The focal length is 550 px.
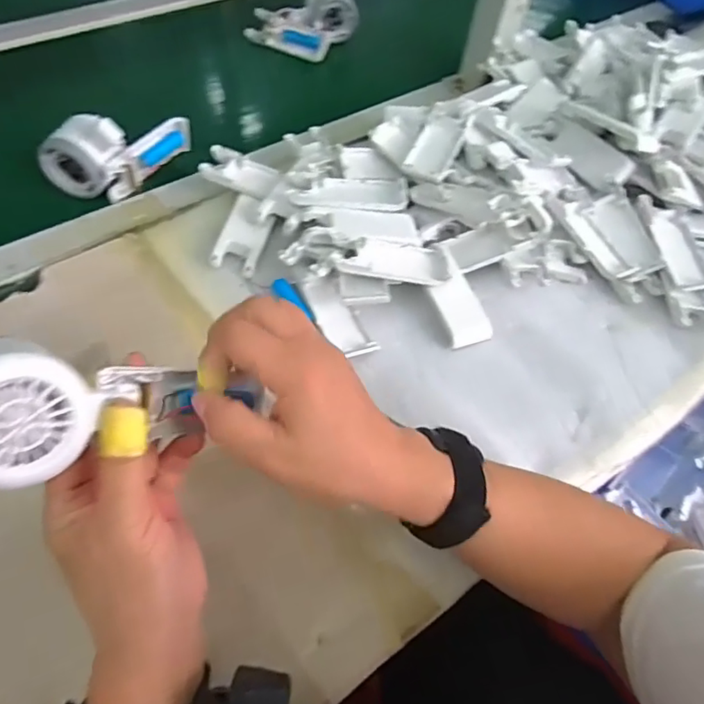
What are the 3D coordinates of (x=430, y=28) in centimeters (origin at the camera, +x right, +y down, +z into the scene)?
(13.2, -54.8, 93.9)

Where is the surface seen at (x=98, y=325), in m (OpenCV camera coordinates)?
(-0.203, -0.021, 0.443)

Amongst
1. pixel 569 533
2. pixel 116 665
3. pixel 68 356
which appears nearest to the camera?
pixel 116 665

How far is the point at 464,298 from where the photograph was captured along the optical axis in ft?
1.576

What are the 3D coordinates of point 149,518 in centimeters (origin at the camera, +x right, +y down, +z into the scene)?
(-9.5, 7.8, 26.0)

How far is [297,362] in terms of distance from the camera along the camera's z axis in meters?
0.276

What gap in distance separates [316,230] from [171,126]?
202 mm

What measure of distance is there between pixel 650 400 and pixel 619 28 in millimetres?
497

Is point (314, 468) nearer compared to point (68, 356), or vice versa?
point (314, 468)

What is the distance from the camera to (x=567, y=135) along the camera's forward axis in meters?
0.560

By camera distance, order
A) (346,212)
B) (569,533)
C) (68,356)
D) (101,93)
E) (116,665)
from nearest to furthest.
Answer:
(116,665)
(569,533)
(68,356)
(346,212)
(101,93)

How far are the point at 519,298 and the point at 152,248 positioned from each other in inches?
12.85

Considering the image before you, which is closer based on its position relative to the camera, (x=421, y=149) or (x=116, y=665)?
(x=116, y=665)

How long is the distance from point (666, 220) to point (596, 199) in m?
0.066

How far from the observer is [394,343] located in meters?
0.463

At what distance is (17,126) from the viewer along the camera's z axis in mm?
784

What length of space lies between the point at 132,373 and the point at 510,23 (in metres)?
0.573

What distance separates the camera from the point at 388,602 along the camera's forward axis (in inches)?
14.41

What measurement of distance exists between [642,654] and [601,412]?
19.7 centimetres

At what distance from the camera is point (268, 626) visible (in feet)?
1.168

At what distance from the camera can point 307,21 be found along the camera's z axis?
2.235ft

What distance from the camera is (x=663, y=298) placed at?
0.502m

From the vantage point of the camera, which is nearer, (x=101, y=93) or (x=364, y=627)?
(x=364, y=627)
